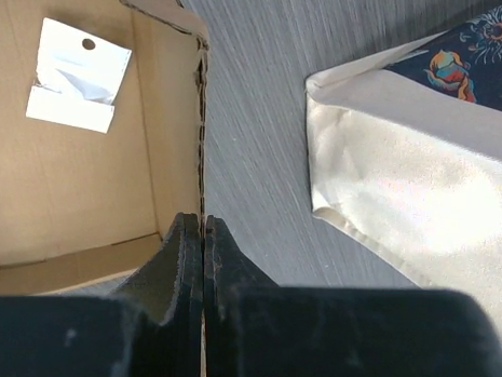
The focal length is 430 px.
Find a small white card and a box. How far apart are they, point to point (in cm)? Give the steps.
Small white card: pixel (81, 67), depth ≈ 25.8 cm
Box: pixel (54, 207), depth ≈ 31.1 cm
Offset in the image plane ≈ 9.7 cm
Depth offset = 31.1 - 25.8 = 5.3 cm
Total distance = √(offset in the image plane² + depth offset²) = √(9.7² + 5.3²) = 11.1 cm
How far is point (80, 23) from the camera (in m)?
0.255
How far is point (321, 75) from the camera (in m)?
0.339
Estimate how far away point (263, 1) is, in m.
0.296
